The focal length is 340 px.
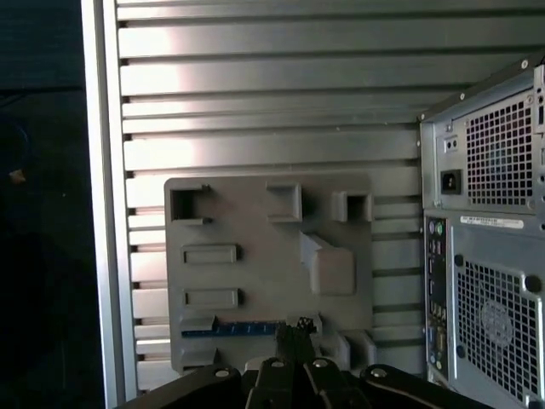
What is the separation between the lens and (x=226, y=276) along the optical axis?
0.354 metres

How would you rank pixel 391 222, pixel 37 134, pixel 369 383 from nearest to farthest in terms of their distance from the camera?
pixel 369 383 → pixel 391 222 → pixel 37 134

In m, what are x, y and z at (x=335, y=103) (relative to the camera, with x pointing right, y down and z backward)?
(0.068, -0.112, -0.358)

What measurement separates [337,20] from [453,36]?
0.126 m

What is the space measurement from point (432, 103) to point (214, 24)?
0.810ft

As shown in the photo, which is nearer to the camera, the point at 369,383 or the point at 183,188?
the point at 369,383

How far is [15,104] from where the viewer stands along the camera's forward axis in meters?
1.128

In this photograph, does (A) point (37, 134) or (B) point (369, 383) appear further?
(A) point (37, 134)

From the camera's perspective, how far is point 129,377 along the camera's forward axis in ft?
1.186

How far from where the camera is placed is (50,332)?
1.146m

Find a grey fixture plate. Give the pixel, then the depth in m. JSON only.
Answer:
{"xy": [256, 256], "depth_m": 0.354}

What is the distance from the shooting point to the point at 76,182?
44.60 inches

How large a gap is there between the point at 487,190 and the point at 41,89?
4.141 feet

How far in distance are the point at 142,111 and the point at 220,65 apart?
96mm

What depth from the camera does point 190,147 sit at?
1.167 feet

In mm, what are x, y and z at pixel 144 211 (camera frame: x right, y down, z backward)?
(-136, 3, -360)

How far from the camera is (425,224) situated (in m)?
0.350

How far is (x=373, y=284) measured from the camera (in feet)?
1.201
